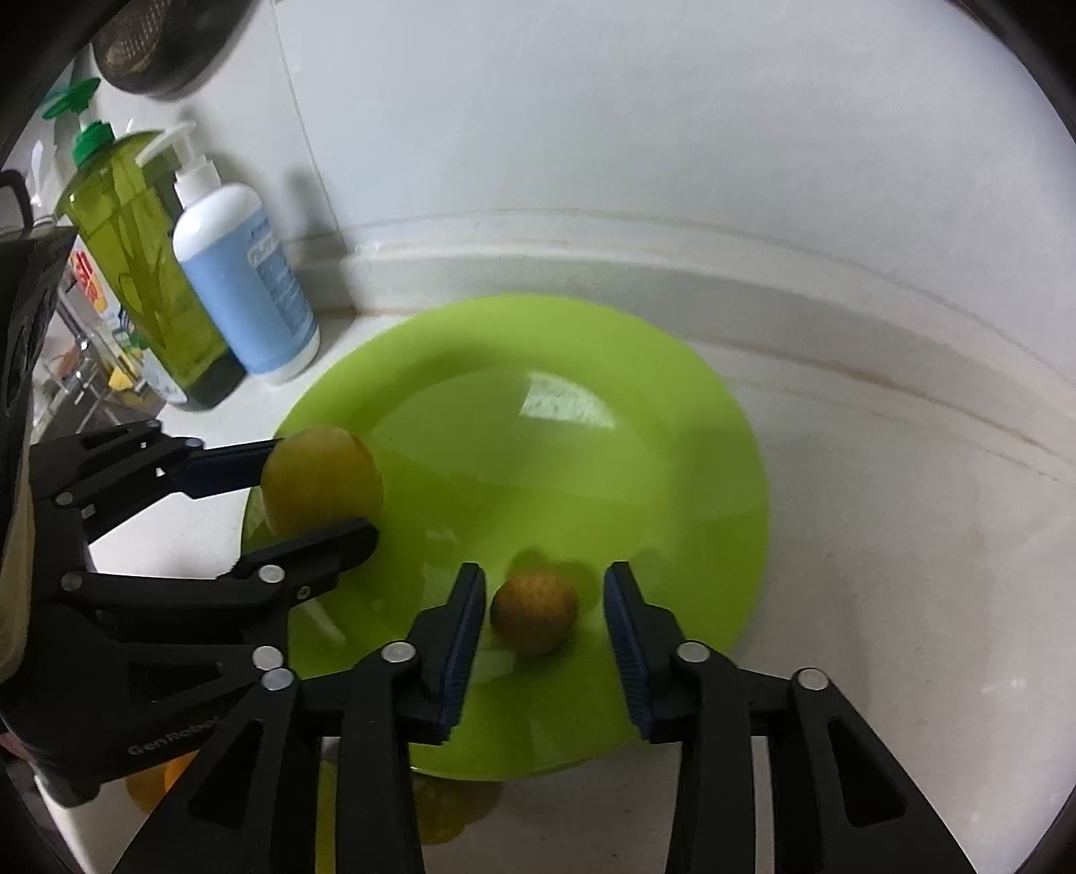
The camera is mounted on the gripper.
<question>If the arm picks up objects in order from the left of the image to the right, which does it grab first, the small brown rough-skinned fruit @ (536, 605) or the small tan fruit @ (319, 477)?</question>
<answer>the small tan fruit</answer>
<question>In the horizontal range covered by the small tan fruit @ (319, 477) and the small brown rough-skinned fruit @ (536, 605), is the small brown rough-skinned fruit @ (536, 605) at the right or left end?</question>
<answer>right</answer>
